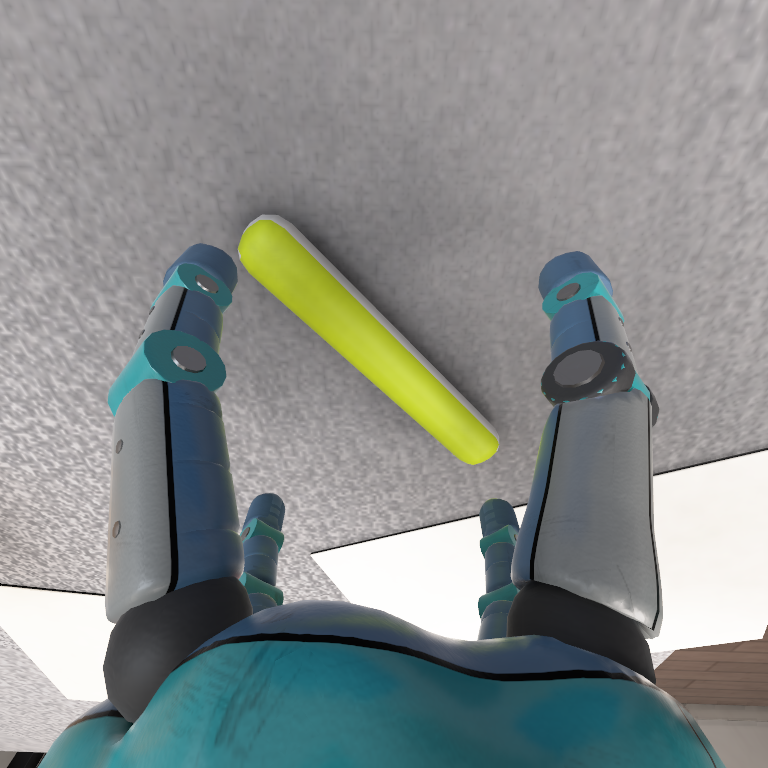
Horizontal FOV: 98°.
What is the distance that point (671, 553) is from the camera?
0.261m

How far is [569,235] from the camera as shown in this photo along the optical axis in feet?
0.485

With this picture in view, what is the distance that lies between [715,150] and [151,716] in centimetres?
21.9

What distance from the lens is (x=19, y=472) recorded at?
0.764 feet

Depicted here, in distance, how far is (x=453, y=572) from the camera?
281mm

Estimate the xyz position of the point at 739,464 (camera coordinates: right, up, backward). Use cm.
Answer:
(22.7, -5.1, -21.2)

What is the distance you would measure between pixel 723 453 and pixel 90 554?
48.2 centimetres

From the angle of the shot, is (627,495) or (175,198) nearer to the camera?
(627,495)

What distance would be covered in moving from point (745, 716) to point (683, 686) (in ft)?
2.013

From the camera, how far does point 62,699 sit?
468mm

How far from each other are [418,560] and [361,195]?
0.864ft

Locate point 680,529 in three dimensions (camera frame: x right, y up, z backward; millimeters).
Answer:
(220, -108, -246)

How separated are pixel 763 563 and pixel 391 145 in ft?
1.332

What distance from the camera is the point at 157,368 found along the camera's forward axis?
0.181ft

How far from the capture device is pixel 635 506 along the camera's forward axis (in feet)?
0.147

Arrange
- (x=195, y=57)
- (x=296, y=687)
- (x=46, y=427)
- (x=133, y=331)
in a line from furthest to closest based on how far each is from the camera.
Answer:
(x=46, y=427) > (x=133, y=331) > (x=195, y=57) > (x=296, y=687)

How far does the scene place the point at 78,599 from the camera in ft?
1.039

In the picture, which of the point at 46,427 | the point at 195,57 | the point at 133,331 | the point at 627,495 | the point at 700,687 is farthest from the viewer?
the point at 700,687

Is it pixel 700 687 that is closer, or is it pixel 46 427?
pixel 46 427

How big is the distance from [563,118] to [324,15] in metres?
0.093

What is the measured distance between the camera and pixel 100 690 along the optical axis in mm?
439

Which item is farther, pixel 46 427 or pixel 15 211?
pixel 46 427

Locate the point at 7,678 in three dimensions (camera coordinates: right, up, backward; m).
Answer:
(-0.489, -0.382, -0.431)
